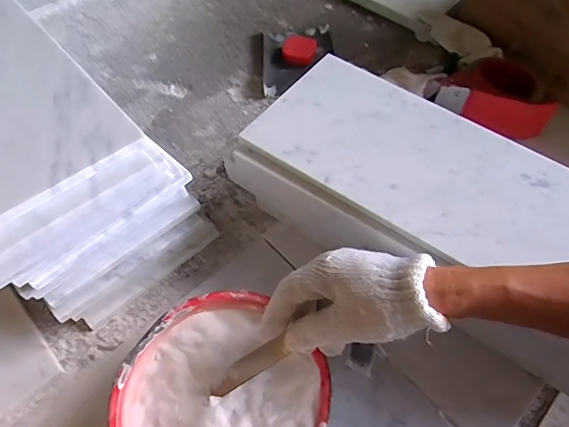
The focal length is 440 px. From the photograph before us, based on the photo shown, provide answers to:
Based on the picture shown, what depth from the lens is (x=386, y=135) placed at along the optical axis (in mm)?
415

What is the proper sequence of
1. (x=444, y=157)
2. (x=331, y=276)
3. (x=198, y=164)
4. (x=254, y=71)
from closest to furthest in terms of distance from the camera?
1. (x=331, y=276)
2. (x=444, y=157)
3. (x=198, y=164)
4. (x=254, y=71)

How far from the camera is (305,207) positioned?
1.386 feet

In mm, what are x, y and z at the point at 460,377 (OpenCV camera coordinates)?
(166, 154, 397)

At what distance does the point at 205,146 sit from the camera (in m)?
0.585

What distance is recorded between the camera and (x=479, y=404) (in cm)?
38.7

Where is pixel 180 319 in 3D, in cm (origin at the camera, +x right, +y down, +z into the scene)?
(-8.8, 9.2, 39.7)

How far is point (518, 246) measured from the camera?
347 millimetres

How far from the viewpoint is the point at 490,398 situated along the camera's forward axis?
39.0cm

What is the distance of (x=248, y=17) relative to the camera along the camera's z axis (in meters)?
0.746

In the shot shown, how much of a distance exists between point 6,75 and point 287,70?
36.4 cm

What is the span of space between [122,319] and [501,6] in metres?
0.624

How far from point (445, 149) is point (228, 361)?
273 millimetres

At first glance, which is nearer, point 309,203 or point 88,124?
point 88,124

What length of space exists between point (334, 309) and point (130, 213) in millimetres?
197

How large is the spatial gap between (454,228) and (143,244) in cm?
28.5

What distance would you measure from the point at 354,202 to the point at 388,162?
5.8 centimetres

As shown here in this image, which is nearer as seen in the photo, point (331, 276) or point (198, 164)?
point (331, 276)

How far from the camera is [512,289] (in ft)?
0.910

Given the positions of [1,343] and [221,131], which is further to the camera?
[221,131]

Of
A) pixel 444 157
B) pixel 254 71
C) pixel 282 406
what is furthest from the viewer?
pixel 254 71

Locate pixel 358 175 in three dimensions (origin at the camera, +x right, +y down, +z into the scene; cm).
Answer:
(6.8, -3.4, 39.1)

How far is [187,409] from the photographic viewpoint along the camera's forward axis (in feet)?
1.176
